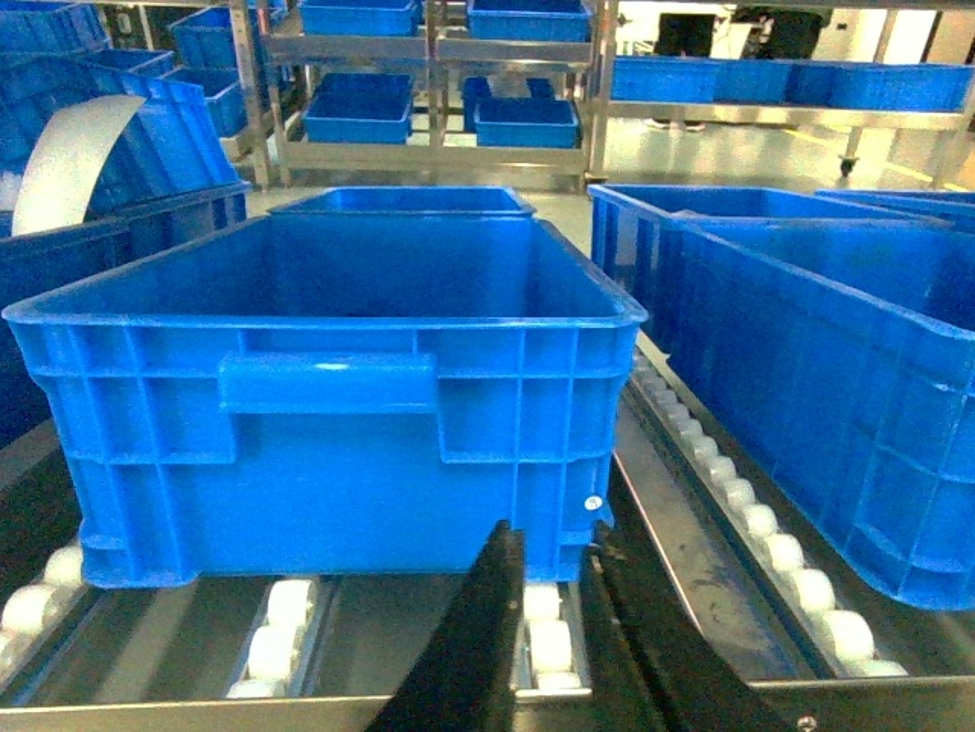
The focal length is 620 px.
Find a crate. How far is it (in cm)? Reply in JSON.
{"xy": [328, 429], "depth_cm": 32.1}
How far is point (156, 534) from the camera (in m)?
0.345
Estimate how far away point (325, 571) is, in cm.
36.5
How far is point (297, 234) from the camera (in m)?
0.698
